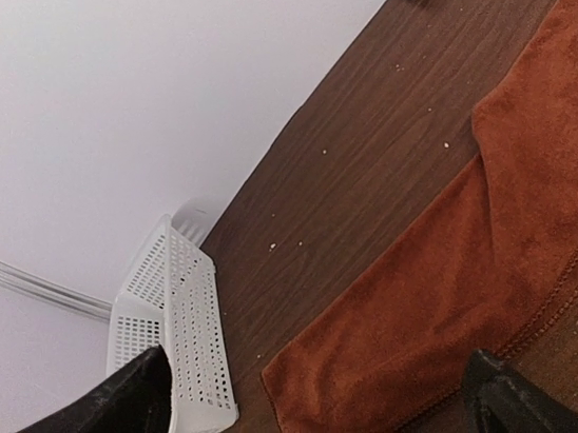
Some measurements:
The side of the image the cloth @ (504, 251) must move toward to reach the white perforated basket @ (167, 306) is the left.
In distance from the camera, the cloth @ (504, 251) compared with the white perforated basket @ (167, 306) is closer.
